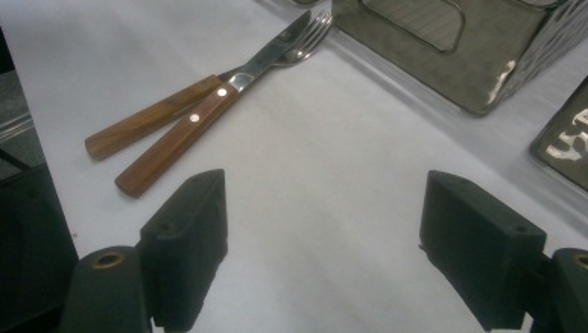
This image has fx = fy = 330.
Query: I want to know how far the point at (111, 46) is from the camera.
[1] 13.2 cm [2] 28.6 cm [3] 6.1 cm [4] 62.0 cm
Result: [2]
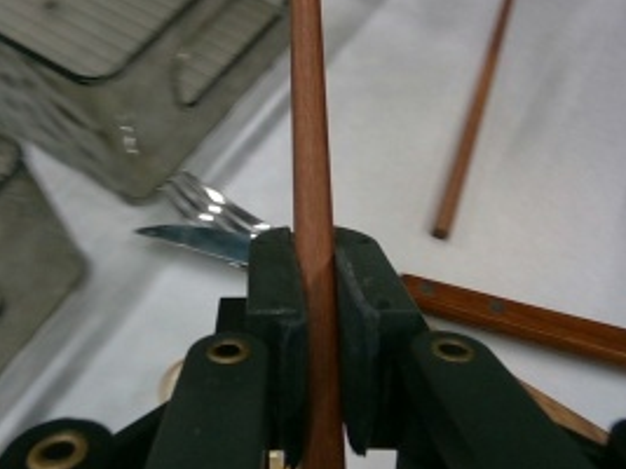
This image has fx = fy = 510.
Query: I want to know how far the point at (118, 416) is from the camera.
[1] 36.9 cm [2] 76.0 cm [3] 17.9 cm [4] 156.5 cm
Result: [3]
